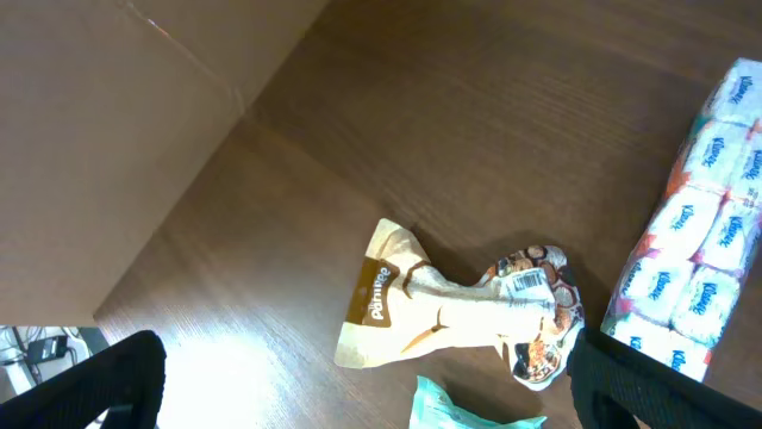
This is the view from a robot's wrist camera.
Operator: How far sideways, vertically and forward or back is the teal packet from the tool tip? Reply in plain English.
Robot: 1.7 inches to the right, 9.1 inches down and 6.2 inches forward to get there.
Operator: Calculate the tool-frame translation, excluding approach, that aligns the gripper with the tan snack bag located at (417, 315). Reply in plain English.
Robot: To center the tan snack bag located at (417, 315) on the tool axis, the gripper moves 1.3 inches to the right and 6.7 inches down.
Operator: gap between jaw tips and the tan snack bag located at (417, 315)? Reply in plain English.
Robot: Close to 10.8 inches.
